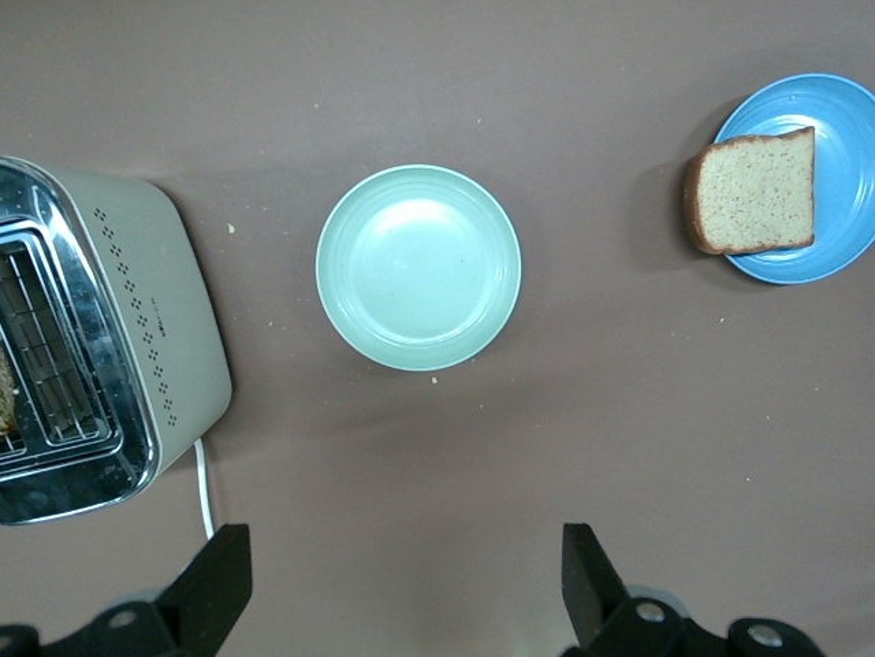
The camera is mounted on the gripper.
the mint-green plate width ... 200 mm
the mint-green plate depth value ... 530 mm
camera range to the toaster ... 401 mm
